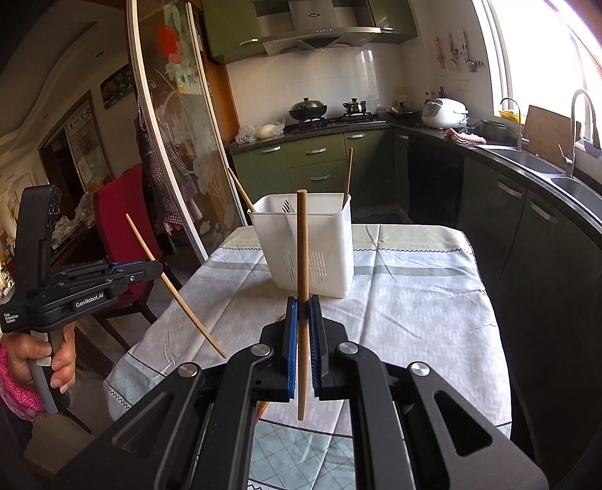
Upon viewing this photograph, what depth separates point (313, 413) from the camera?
0.744ft

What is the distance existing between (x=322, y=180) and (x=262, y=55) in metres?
1.373

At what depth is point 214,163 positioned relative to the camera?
1.391 meters

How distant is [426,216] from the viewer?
137.2 centimetres

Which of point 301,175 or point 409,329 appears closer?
point 409,329

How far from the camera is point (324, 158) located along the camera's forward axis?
168.3 centimetres

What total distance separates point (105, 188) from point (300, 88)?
1851 mm

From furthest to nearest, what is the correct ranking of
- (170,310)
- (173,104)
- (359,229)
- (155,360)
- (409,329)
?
(173,104)
(359,229)
(170,310)
(155,360)
(409,329)

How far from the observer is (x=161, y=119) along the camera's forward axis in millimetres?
785

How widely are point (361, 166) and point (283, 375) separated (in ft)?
6.114

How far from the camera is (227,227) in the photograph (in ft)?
4.879

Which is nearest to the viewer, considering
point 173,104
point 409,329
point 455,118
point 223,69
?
point 409,329

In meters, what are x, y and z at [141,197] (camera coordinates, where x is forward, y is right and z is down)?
(1.032, -0.858, -0.280)

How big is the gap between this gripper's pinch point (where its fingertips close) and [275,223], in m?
0.207

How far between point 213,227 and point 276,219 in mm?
1054

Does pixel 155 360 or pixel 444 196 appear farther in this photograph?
pixel 444 196

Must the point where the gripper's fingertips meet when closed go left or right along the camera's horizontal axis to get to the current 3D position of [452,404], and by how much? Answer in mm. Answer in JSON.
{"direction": "right", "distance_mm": 42}

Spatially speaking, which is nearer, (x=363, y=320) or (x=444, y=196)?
(x=363, y=320)

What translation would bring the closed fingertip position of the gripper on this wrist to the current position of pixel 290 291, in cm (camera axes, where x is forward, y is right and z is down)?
(28.0, -1.6, 3.8)

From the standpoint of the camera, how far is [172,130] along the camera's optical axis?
883 millimetres

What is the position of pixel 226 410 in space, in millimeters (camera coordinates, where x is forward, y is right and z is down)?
(47, -19, 41)

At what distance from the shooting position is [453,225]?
105.5cm

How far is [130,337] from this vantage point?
130.1 cm

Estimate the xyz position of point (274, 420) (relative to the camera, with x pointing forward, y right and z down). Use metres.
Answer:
(0.225, -0.030, 0.208)

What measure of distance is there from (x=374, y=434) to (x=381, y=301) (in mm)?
329

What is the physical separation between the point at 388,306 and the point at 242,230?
0.444 m

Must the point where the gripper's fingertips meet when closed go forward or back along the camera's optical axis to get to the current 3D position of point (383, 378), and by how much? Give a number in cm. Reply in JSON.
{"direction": "back", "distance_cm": 7.2}
